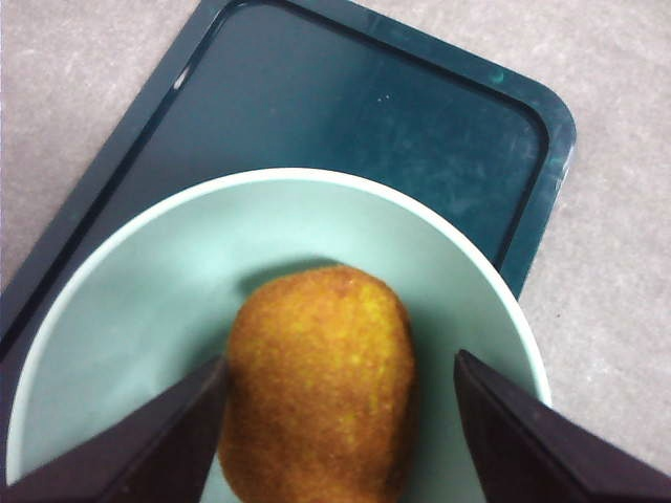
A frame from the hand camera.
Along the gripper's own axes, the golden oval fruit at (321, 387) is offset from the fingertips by 0.006 m to the left, 0.001 m down and 0.007 m back.
